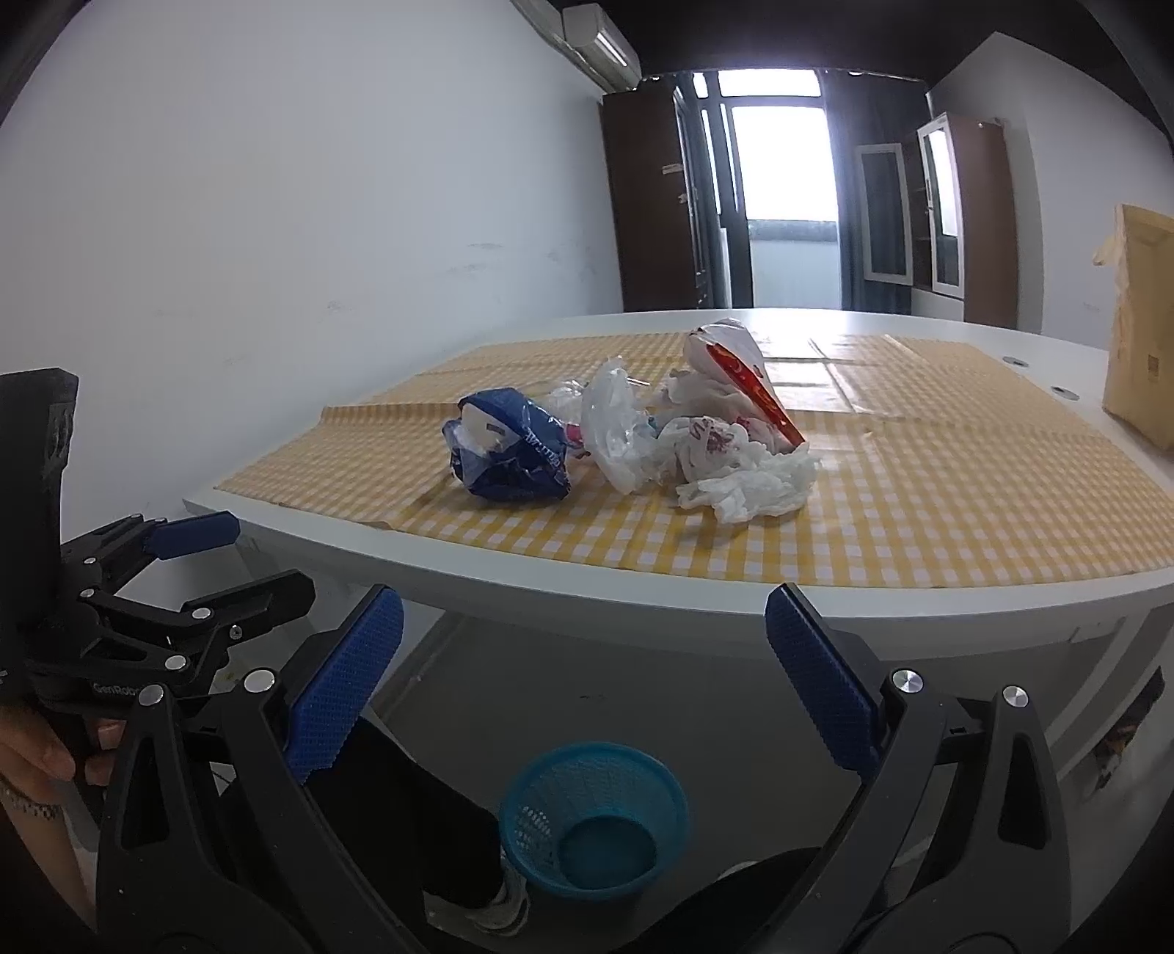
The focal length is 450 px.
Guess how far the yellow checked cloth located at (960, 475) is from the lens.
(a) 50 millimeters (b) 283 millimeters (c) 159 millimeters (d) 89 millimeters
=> (b)
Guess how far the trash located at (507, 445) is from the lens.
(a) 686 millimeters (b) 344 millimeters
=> (b)
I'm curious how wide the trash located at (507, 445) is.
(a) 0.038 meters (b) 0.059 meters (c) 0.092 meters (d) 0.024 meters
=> (c)
